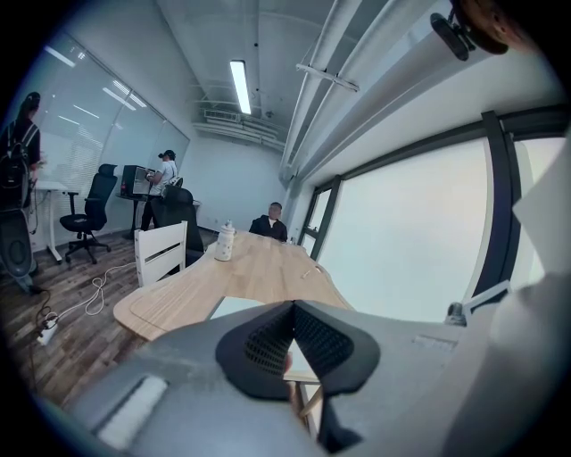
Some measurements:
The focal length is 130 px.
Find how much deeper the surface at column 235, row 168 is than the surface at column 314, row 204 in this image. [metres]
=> 0.68 m
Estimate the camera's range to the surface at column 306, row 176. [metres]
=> 2.30 m
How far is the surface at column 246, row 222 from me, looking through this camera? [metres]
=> 3.43 m
